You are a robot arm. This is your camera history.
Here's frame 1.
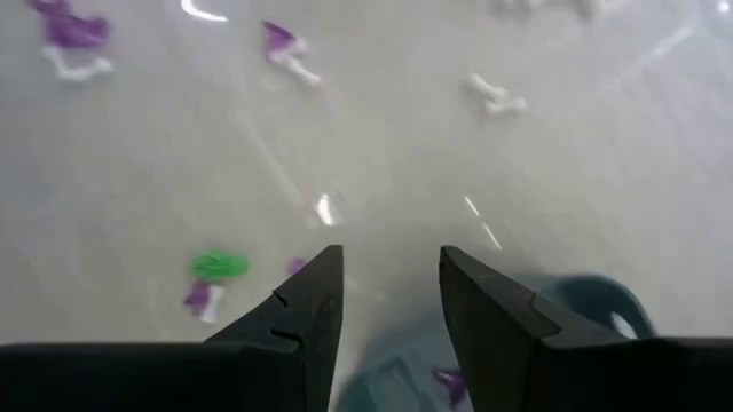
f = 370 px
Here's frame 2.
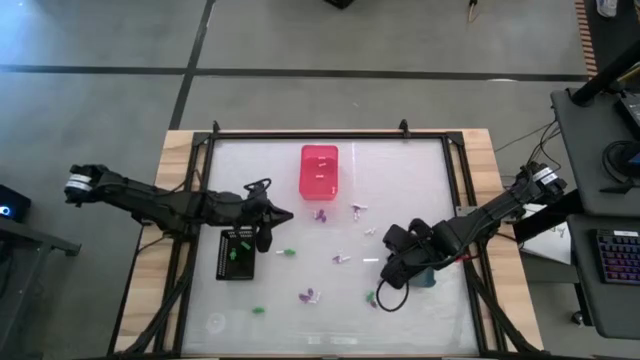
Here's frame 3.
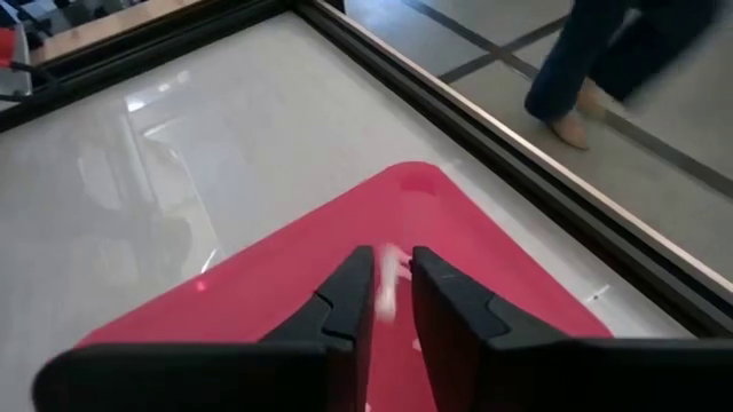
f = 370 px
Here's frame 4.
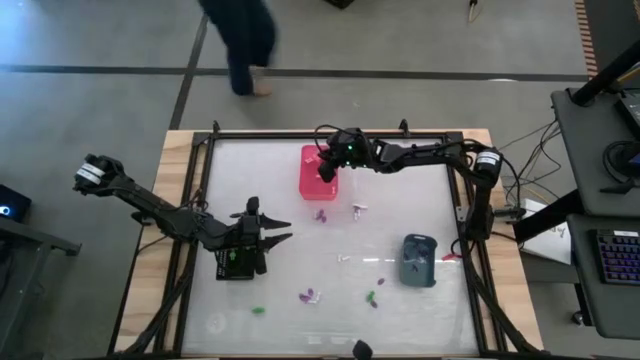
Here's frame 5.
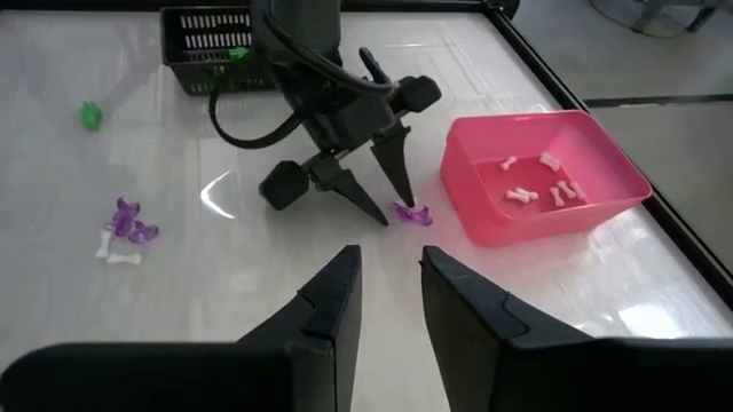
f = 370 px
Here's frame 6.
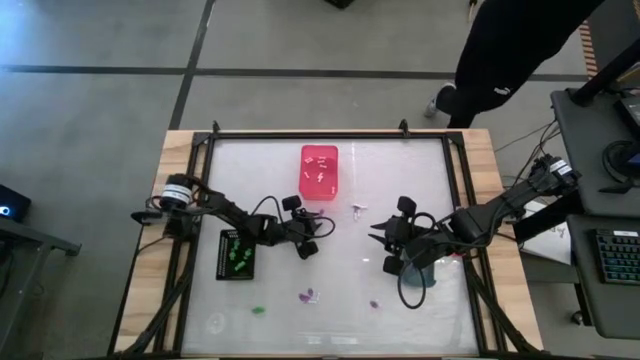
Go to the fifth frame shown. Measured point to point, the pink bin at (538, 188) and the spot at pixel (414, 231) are 17.1 cm apart.
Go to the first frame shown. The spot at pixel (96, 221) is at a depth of 24.7 cm.
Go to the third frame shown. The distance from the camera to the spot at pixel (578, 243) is 22.2 cm.
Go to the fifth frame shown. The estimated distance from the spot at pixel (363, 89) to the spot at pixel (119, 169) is 26.1 cm.
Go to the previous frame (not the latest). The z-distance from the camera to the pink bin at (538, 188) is 43.3 cm.
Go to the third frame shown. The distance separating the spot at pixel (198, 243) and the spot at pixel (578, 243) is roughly 24.6 cm.
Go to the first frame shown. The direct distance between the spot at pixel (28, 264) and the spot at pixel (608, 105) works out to 39.2 cm.
